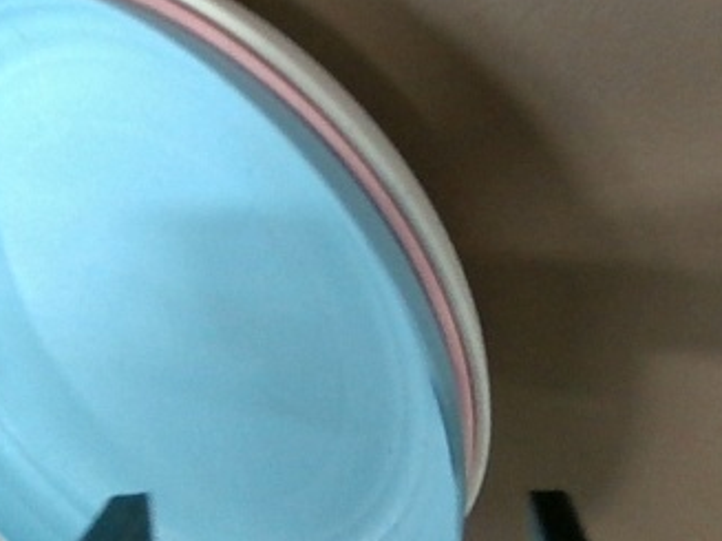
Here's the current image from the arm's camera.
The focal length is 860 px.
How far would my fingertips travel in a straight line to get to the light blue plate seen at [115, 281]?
10.7 cm

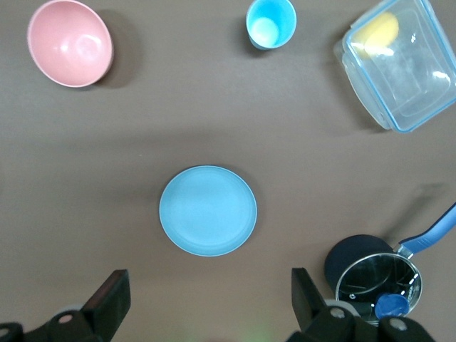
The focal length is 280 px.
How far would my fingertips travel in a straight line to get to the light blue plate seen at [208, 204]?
42.2 cm

